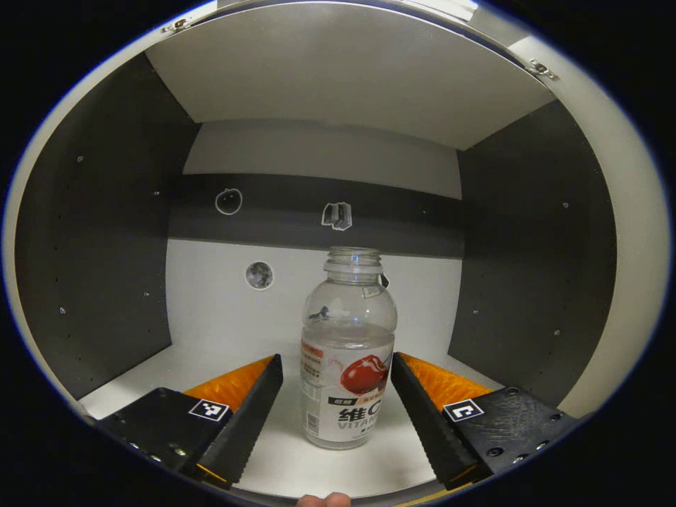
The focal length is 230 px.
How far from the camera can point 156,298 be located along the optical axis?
24.4 cm

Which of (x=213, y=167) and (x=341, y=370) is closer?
(x=341, y=370)

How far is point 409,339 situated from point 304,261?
219mm

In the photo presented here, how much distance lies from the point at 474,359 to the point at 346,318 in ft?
0.960

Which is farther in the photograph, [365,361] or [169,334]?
[169,334]

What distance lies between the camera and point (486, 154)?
0.874 feet

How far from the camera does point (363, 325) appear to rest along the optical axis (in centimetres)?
11.7

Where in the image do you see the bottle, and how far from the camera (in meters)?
(347, 359), 0.111 meters

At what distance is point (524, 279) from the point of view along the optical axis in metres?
0.205

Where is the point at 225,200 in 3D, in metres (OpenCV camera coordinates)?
(-0.159, -0.086, 0.283)

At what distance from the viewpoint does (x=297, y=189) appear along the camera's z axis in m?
0.297

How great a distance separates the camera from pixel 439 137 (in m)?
0.307

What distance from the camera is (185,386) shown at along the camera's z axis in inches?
7.45

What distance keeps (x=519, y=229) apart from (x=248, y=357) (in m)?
0.433

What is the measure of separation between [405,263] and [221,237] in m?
0.268

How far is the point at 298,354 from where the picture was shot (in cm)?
30.1

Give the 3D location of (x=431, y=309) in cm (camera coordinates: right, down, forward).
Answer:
(15.0, 10.2, 33.0)

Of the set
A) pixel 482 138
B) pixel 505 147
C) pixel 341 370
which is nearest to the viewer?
pixel 341 370

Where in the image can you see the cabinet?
(101, 246)
